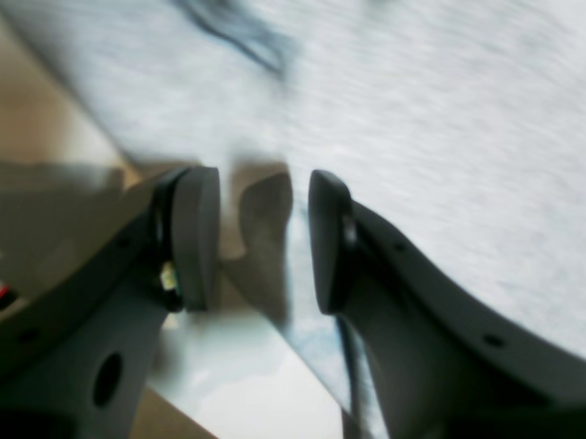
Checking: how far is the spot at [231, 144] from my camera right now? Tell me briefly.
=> Close to 12.0 cm.
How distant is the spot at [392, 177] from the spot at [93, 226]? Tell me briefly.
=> About 11.6 cm.
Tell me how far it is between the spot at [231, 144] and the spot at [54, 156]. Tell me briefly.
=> Straight line: 6.0 cm.
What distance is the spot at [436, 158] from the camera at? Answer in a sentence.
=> The spot at [436, 158] sits about 14.3 cm away.
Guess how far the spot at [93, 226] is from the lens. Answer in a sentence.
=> It's about 11.3 cm away.
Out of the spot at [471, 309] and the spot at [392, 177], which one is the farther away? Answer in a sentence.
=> That's the spot at [392, 177].
